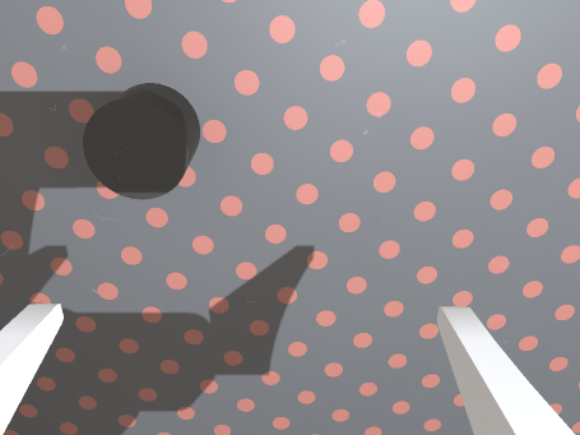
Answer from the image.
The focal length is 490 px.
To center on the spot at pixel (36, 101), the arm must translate left.
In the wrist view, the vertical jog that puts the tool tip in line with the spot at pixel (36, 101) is 2.8 cm up.
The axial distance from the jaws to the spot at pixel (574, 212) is 10.1 cm.
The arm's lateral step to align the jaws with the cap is 4.1 cm to the left.
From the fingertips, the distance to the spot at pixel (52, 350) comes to 17.1 cm.
